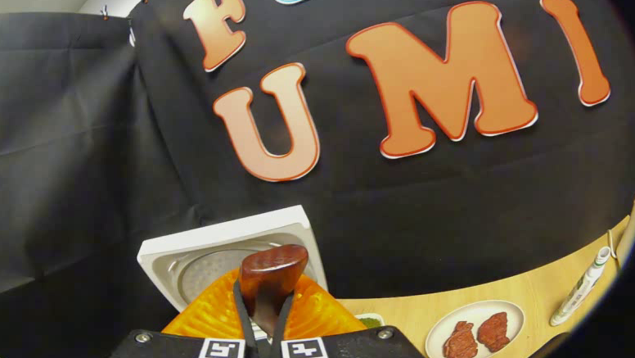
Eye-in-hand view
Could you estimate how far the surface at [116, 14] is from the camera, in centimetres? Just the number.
74.4

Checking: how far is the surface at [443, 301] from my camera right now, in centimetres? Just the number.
51.4

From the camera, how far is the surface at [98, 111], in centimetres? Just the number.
61.4

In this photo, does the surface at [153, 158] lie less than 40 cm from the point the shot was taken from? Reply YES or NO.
NO

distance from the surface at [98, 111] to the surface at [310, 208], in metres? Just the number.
0.768

